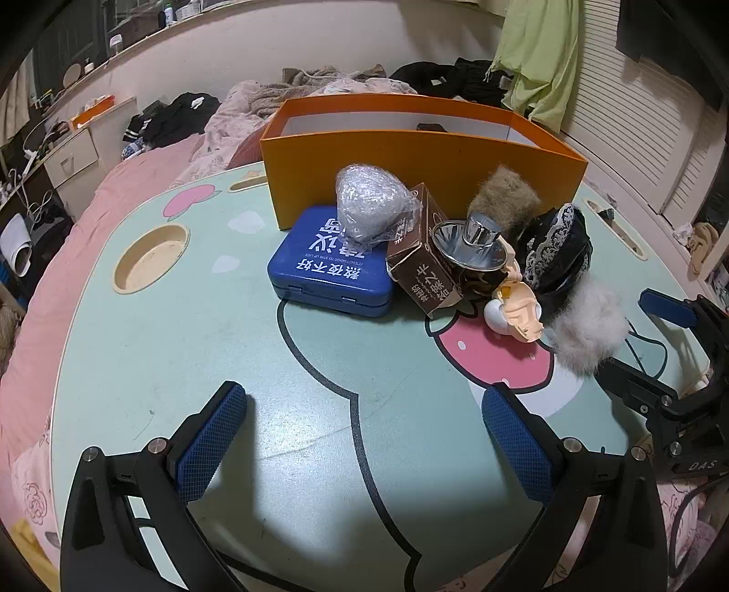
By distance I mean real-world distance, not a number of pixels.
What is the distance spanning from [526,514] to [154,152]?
4.447ft

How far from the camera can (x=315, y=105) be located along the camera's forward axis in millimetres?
209

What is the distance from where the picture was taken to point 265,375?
0.392 feet

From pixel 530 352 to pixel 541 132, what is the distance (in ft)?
0.71

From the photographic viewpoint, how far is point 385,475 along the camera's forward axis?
0.09 meters

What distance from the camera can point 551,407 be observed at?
106 millimetres

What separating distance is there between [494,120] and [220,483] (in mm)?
364

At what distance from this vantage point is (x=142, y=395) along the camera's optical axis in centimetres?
10.8

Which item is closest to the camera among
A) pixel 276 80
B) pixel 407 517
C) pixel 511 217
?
pixel 407 517

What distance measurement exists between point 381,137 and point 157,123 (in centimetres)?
128.0

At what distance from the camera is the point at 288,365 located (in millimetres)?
123

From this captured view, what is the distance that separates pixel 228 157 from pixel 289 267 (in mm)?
586

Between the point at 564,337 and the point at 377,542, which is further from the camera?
the point at 564,337

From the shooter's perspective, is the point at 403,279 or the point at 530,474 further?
the point at 403,279

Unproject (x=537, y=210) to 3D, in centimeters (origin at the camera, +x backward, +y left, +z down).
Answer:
(-13.8, -10.4, -5.7)

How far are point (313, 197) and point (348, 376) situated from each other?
109mm

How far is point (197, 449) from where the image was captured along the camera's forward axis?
0.216 feet

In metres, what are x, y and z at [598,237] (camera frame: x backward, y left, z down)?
(-0.193, -0.227, -0.066)

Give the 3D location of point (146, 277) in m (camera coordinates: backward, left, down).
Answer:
(-0.166, 0.165, -0.022)

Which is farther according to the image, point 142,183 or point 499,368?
point 142,183

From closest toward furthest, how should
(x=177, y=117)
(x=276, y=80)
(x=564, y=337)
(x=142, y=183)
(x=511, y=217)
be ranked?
(x=564, y=337) → (x=511, y=217) → (x=142, y=183) → (x=177, y=117) → (x=276, y=80)

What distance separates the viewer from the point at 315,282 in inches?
5.04

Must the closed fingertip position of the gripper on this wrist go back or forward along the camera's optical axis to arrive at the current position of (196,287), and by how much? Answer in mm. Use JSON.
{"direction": "forward", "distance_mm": 22}

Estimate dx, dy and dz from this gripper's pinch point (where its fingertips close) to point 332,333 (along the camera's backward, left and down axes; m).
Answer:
(-0.003, 0.014, -0.021)

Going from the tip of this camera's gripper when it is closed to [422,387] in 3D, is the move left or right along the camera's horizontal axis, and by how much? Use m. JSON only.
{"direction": "right", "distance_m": 0.026}

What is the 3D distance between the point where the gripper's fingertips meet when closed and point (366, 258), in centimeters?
5.7

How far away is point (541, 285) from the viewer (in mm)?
120
